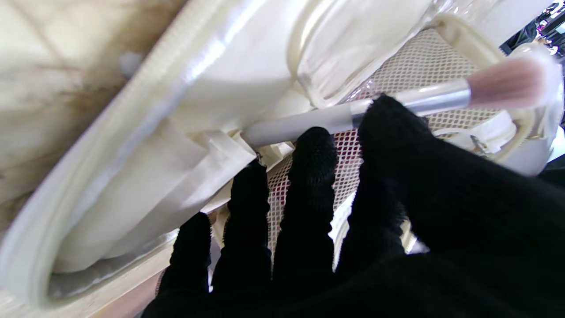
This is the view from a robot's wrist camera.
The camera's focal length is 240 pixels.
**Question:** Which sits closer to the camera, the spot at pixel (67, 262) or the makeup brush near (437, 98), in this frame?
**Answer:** the spot at pixel (67, 262)

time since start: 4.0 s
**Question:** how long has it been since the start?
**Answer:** 4.0 s

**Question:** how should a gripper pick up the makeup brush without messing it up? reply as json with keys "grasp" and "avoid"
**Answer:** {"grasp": "hold it gently by the handle", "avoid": "squashing the soft bristles"}

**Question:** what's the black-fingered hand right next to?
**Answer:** a makeup brush

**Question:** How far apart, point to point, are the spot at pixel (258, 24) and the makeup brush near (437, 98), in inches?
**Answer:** 3.6 in

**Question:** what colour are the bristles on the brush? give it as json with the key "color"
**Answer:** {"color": "pink"}

